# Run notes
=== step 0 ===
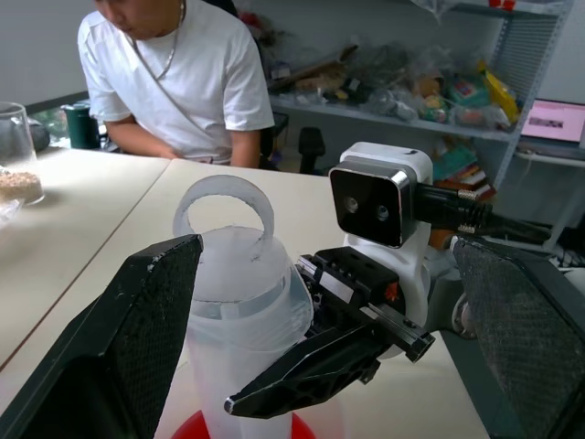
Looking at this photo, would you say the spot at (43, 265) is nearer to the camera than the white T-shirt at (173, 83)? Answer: yep
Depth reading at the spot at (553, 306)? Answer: 0.06 m
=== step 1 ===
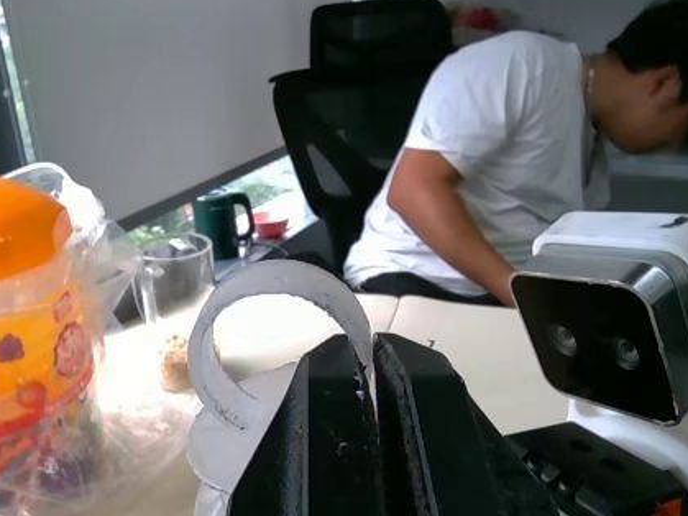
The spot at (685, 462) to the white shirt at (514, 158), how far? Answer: 0.89 m
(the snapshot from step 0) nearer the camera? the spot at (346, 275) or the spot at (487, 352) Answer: the spot at (487, 352)
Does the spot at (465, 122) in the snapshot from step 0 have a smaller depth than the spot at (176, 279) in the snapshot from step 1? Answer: nope
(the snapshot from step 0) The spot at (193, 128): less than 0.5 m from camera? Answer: nope
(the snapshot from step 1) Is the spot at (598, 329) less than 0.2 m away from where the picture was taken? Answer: yep
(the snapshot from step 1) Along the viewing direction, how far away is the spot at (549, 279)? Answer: 0.15 m
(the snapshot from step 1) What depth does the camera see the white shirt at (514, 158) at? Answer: 1.01 m
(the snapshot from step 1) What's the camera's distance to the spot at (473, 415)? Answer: 0.08 m
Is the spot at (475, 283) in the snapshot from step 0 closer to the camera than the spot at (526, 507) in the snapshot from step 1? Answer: nope
